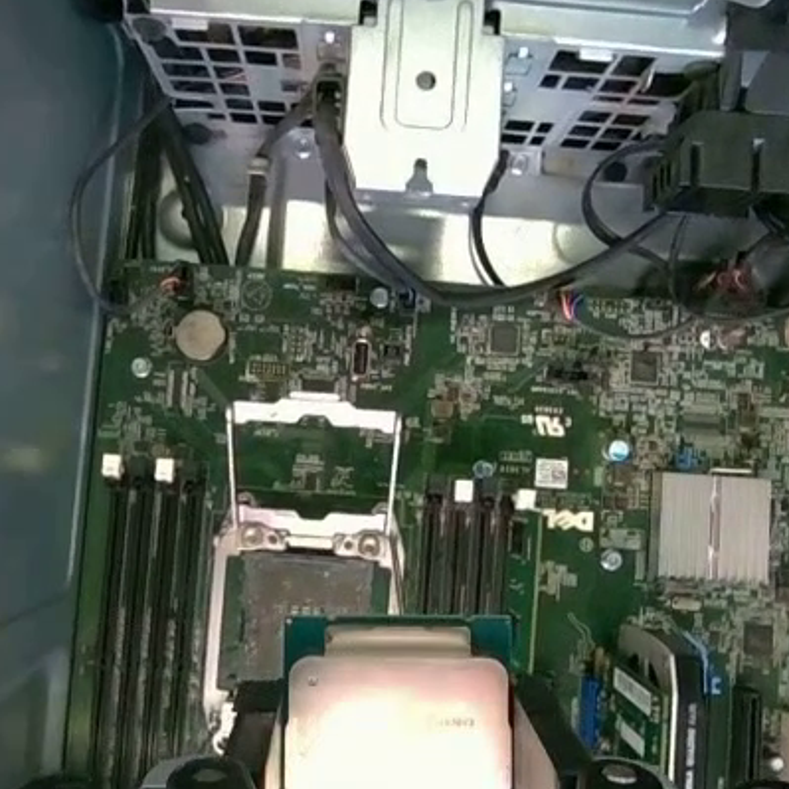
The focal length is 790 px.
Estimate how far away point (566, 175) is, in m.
0.342
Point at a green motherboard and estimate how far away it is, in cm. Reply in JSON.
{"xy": [538, 463], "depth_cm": 31.6}
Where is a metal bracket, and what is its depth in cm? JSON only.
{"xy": [424, 84], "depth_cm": 24.6}
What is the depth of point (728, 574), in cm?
30.2
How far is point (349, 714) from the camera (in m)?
0.146
